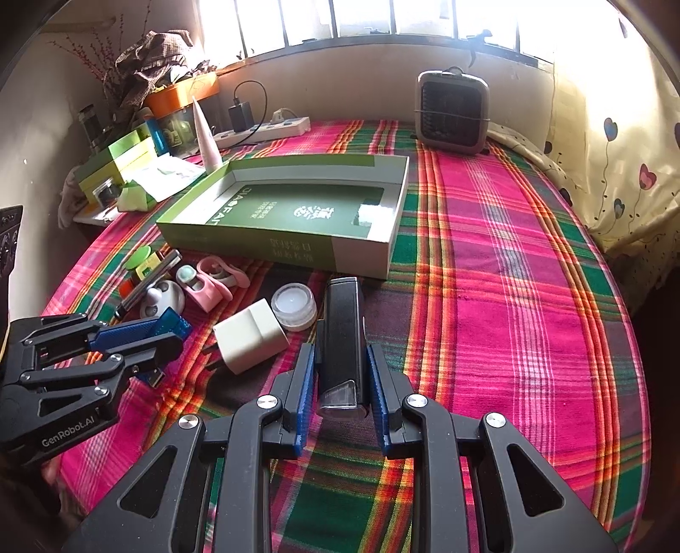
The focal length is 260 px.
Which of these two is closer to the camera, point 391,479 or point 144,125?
point 391,479

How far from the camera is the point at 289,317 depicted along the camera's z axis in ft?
0.508

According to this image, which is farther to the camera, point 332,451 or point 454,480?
point 332,451

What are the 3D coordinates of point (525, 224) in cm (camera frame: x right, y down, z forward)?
(19.6, -6.3, 21.7)

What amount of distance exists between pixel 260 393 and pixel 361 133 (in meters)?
0.468

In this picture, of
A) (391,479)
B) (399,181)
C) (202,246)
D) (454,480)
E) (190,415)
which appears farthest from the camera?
(399,181)

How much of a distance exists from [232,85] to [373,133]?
504mm

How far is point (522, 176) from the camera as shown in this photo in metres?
0.294

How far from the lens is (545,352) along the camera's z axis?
129mm

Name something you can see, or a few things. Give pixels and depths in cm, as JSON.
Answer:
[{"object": "plaid bench", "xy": [531, 264], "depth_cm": 18.0}, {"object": "plaid-covered table", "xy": [531, 298], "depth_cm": 15.9}, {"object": "small grey heater", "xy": [453, 113], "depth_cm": 30.3}, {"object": "white power strip", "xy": [266, 128], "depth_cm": 47.4}, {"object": "black bar", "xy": [342, 323], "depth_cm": 11.5}]

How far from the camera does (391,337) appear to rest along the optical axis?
0.510ft

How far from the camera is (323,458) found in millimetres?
112

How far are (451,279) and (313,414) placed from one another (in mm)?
133

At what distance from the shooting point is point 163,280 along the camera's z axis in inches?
7.39

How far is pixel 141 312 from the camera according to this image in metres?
0.169

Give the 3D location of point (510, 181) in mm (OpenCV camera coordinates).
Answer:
(238, -143, 282)

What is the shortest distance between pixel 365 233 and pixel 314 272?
0.059 meters

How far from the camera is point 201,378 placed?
14.7 cm
